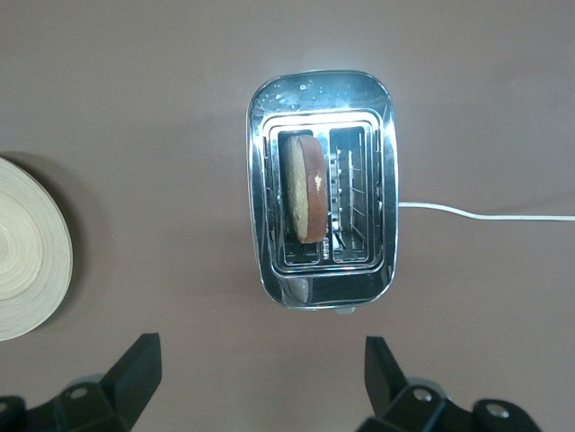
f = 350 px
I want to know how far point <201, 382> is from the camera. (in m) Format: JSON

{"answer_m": 0.596}

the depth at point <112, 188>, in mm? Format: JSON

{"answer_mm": 546}

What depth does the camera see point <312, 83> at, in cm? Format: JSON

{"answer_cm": 34.5}

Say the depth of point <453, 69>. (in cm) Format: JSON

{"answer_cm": 51.2}

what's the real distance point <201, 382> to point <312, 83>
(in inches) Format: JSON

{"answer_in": 20.3}

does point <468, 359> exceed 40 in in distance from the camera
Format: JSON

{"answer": false}

